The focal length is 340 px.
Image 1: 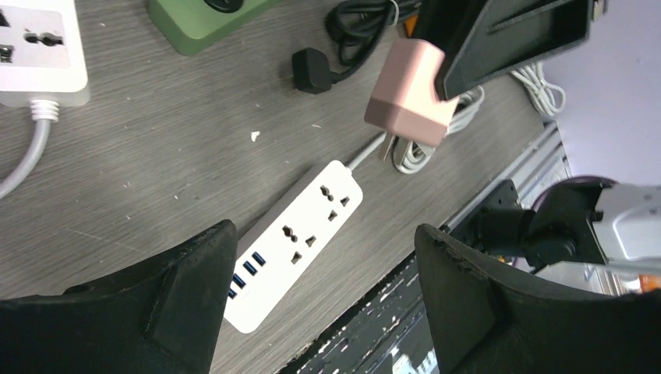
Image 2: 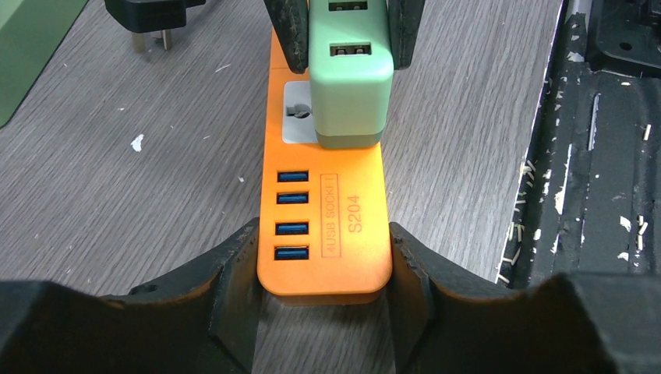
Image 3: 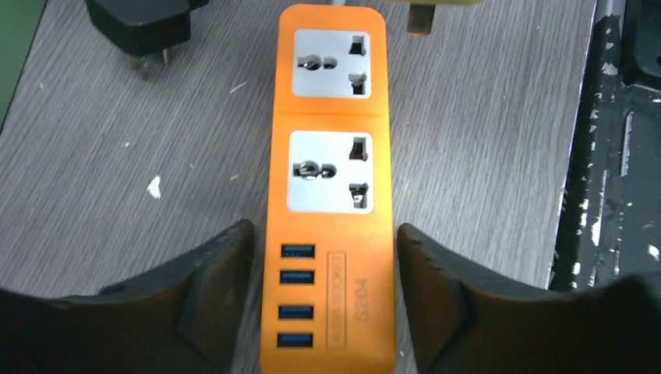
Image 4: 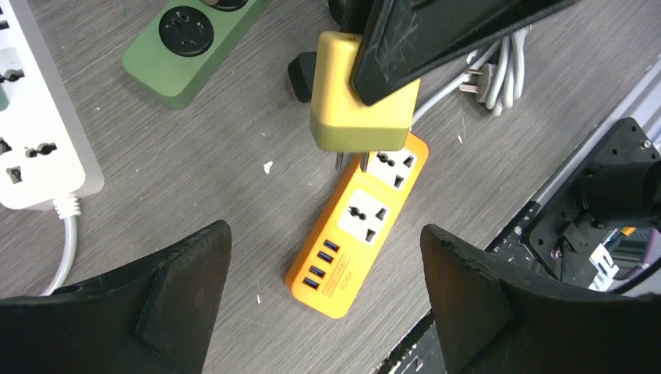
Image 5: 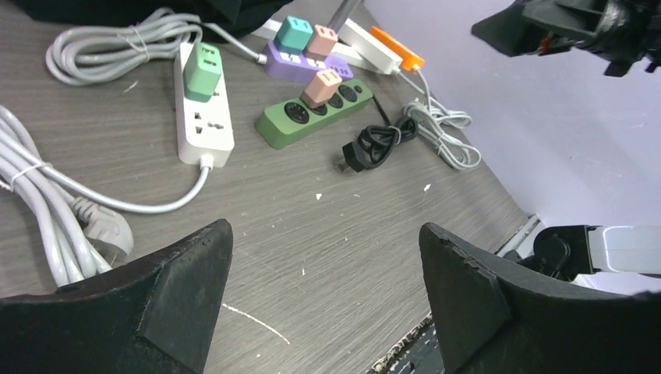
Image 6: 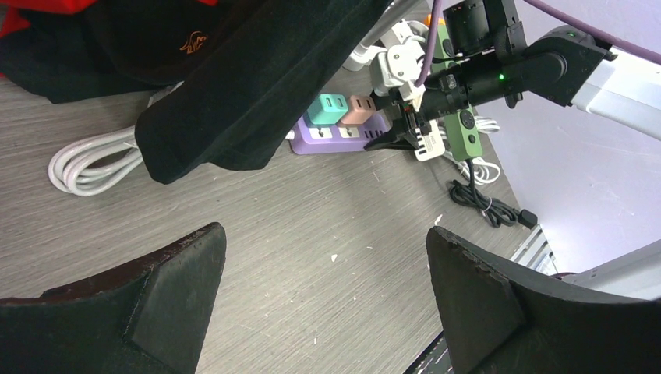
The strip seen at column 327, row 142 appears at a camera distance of 447 mm.
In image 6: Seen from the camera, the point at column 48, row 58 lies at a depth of 306 mm.
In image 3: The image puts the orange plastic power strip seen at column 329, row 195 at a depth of 130 mm.
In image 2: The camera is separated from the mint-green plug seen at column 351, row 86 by 103 mm.
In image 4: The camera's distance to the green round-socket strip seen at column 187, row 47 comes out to 235 mm.
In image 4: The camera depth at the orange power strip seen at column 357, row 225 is 259 mm.
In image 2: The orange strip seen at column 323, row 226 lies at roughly 124 mm from the camera.
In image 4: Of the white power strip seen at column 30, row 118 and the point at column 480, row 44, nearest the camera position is the point at column 480, row 44.
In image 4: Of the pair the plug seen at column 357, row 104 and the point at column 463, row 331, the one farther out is the plug seen at column 357, row 104.
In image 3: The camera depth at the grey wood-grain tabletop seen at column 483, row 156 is 172 mm.
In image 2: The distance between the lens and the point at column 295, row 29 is 97 mm.
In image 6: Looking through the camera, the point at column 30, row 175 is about 298 mm away.
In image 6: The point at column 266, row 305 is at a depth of 387 mm.
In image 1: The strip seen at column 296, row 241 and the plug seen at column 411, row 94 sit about 159 mm from each other.
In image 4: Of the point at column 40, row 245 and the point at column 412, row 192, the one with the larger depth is the point at column 412, row 192.
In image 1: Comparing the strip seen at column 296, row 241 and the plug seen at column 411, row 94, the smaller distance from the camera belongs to the plug.
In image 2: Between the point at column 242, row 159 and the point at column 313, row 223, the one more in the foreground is the point at column 313, row 223.
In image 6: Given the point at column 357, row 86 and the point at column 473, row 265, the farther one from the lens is the point at column 357, row 86.
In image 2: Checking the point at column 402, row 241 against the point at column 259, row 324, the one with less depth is the point at column 402, row 241.
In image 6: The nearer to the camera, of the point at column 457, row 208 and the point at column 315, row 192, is the point at column 315, row 192.
